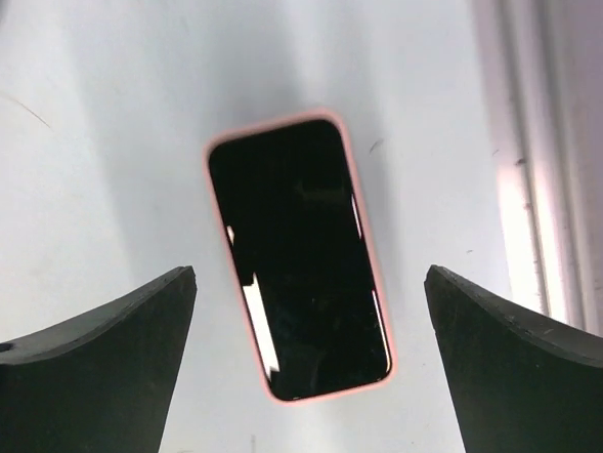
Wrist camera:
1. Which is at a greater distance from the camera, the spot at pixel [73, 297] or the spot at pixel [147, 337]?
The spot at pixel [73, 297].
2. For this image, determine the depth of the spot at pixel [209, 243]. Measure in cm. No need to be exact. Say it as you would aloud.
Twenty-one centimetres.
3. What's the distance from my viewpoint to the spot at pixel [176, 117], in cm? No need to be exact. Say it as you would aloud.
Twenty-one centimetres.
